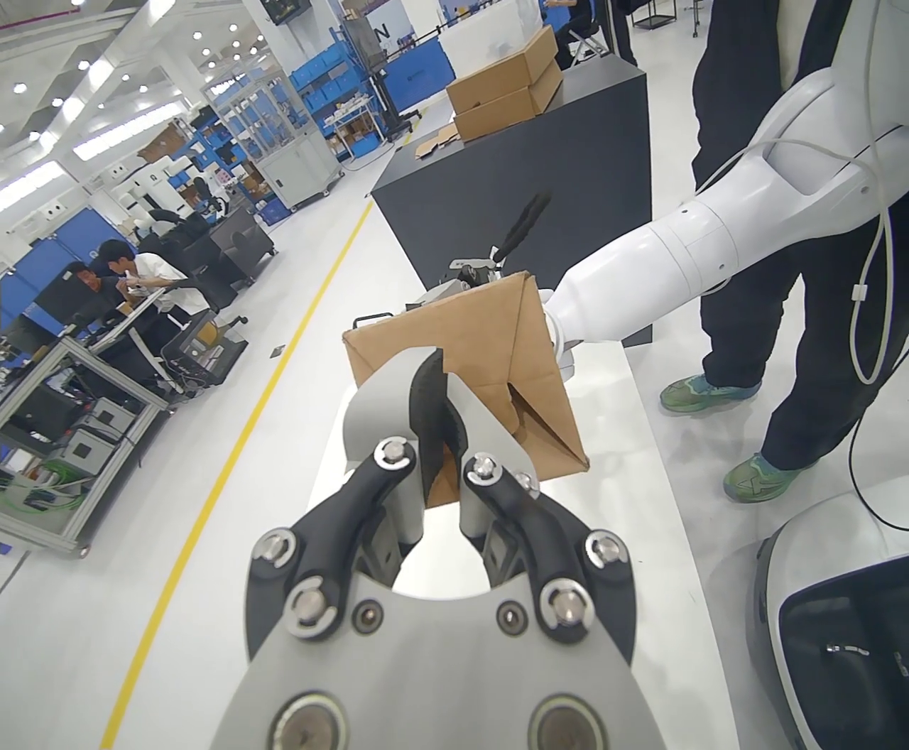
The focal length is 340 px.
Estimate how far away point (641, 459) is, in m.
0.43
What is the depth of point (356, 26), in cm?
447.0
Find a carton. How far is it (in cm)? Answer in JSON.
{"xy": [490, 334], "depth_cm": 13.3}
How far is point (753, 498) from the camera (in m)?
0.86
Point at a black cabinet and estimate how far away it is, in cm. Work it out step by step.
Position in the image: (554, 156)
Opposite edges: (404, 251), (650, 136)
Apparent span = sqrt((650 - 404)^2 + (251 - 136)^2) = 272 px
True span: about 72.2 cm
Depth = focal length * true span / apparent span = 340 * 72.2 / 272 = 90.2 cm
